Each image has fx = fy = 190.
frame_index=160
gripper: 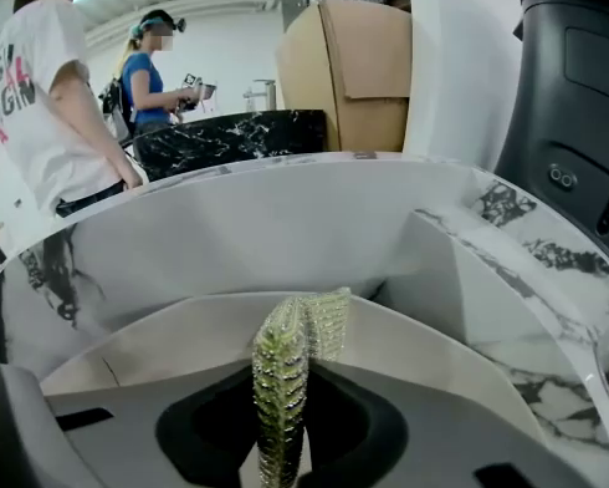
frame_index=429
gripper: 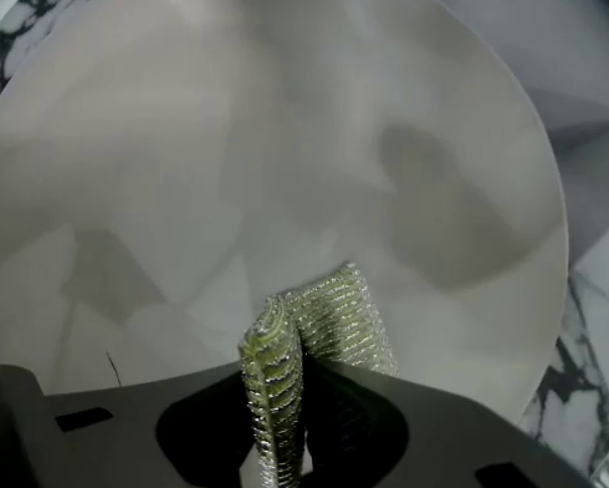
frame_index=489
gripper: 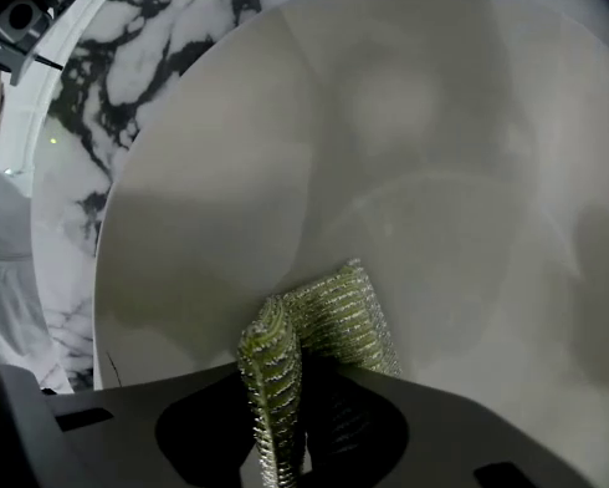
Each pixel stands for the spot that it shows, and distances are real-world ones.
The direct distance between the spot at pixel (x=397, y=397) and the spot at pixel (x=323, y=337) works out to 52 mm.
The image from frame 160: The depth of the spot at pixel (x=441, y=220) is 144 mm.
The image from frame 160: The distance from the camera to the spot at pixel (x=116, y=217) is 74 mm.
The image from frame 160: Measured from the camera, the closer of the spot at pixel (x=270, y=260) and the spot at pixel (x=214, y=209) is the spot at pixel (x=214, y=209).
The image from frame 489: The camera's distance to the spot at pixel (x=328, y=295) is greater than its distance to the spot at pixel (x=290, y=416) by 32 mm.
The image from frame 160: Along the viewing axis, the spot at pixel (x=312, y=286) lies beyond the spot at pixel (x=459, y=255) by 48 mm.
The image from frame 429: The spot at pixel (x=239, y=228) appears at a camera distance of 105 mm.
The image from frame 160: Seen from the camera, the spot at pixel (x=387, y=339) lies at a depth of 135 mm.
